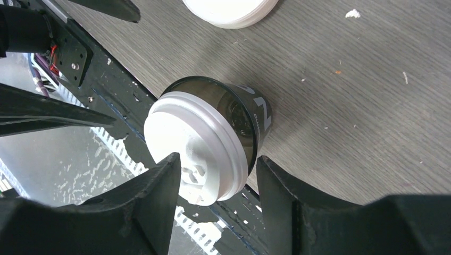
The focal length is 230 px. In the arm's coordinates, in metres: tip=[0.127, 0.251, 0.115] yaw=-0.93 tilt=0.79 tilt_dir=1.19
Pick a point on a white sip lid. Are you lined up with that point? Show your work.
White sip lid: pixel (188, 129)
Going straight down, the gripper lands at: (218, 158)
Offset right in the picture ≈ -0.016 m
Offset up in the picture ≈ 0.019 m
Picture right, in the arm's axes = (cos(yaw), sin(yaw)) = (cos(-0.93), sin(-0.93)) = (0.598, -0.802)
Picture up, in the arm's axes = (-sin(yaw), cos(yaw)) = (0.802, 0.598)
Move = offset right × picture right + offset up × picture up = -0.016 × (0.598, -0.802) + 0.019 × (0.802, 0.598) = (0.006, 0.024) m
Target = tip + move = (0.127, 0.251) + (0.006, 0.024) = (0.133, 0.275) m
Length of the move = √(0.006² + 0.024²) = 0.025 m
Lined up (within 0.02 m)? 0.025 ≥ 0.02, so no
